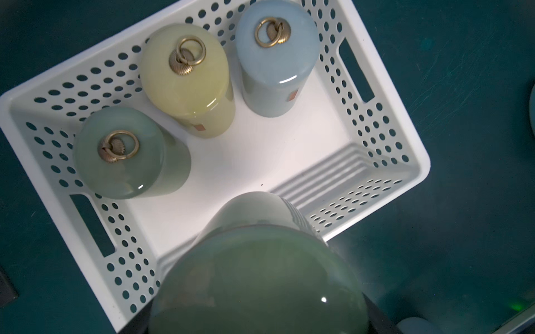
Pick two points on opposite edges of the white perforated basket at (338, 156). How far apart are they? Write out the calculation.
Actual span ≈ 33.6 cm
Edge pixels: (55, 224), (378, 54)
Span in pixels = √((378 - 55)² + (224 - 54)²) = 365 px
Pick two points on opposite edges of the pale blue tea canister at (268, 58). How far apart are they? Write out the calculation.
Actual span ≈ 7.5 cm
Edge pixels: (239, 62), (319, 52)
Span in pixels = √((319 - 239)² + (62 - 52)²) = 81 px
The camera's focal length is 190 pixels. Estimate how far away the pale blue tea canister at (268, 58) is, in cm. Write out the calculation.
Distance = focal length × actual span / span in pixels = 190 × 7.5 / 81 = 17.6 cm
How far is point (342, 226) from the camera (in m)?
0.185
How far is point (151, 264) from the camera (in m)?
0.233
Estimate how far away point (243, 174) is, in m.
0.255
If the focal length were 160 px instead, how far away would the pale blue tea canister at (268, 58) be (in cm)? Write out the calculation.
Distance = focal length × actual span / span in pixels = 160 × 7.5 / 81 = 14.8 cm
